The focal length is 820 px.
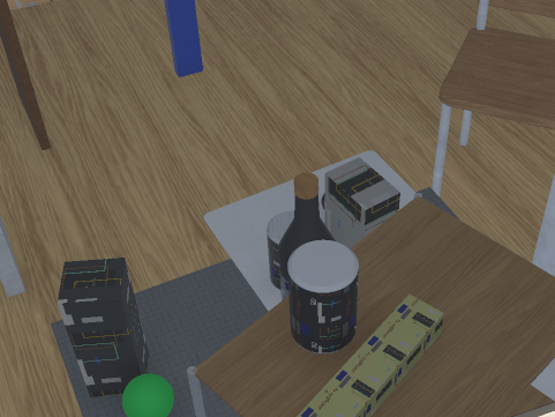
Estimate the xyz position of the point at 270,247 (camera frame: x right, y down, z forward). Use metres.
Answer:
(-0.010, 0.058, 1.203)

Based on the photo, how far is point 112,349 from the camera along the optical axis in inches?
41.75

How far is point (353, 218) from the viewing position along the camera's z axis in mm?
1171

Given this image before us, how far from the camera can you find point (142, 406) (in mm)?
1050

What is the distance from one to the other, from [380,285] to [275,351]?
154mm

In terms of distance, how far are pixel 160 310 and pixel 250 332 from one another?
348 millimetres

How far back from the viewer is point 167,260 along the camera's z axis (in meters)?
2.488

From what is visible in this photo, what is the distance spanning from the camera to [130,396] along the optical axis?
3.467 ft

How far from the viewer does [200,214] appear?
2.630 m

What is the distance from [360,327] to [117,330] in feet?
1.043

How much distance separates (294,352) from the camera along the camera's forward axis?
897 millimetres

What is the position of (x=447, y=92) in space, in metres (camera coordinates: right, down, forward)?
(0.477, -0.325, 2.280)

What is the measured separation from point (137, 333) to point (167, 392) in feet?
0.294

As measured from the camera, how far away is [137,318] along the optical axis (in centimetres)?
110.8

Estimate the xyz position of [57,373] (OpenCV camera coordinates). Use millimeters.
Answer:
(-585, 439, 2203)

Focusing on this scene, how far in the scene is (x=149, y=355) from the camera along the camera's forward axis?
117.7 cm
